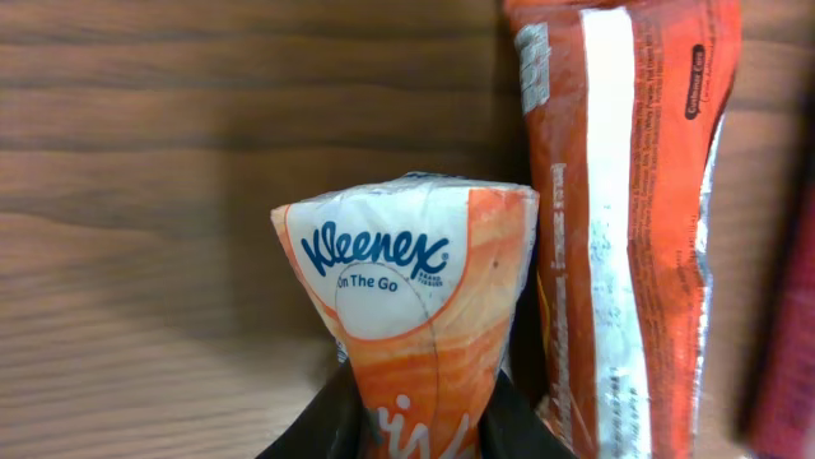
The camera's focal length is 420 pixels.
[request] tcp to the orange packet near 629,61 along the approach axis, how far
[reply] 1.6 cm.
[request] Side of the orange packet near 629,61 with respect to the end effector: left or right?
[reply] Right.
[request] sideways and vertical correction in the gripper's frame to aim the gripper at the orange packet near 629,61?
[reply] 4.4 cm to the right, 6.7 cm up.
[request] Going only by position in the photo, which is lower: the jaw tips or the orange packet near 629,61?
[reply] The jaw tips.
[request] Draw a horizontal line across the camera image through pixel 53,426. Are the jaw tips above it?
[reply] Yes.
